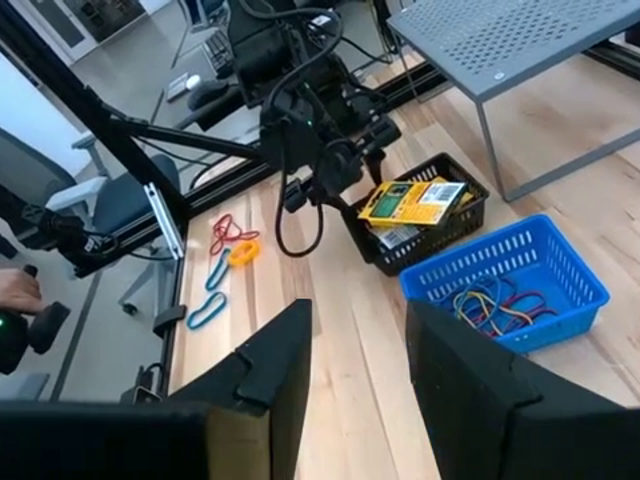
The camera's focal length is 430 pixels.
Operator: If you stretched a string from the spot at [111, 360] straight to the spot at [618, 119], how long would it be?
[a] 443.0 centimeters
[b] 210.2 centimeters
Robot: b
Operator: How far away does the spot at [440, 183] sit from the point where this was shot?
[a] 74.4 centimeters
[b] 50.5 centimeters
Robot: b
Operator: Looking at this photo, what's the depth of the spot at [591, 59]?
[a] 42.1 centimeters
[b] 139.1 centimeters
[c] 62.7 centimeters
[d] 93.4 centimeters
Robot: c
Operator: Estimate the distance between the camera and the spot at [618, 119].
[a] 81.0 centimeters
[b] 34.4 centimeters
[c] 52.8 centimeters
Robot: c
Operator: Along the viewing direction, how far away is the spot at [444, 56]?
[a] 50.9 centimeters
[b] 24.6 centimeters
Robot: a
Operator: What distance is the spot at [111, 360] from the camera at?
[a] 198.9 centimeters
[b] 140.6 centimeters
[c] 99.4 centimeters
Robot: a
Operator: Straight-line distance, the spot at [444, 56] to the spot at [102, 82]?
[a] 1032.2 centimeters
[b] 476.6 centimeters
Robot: b
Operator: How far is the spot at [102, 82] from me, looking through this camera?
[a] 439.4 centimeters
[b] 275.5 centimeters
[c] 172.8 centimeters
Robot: a
